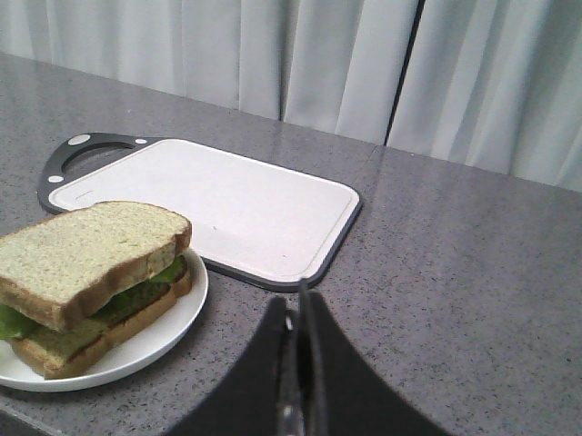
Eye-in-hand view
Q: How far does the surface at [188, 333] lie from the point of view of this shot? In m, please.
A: about 0.343 m
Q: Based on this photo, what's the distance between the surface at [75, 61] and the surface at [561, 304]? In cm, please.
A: about 95.4 cm
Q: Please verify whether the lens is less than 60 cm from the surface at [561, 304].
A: yes
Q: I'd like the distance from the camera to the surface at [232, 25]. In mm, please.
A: about 789 mm
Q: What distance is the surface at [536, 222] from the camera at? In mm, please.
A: about 598 mm
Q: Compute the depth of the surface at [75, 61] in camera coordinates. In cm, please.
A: about 94.0 cm
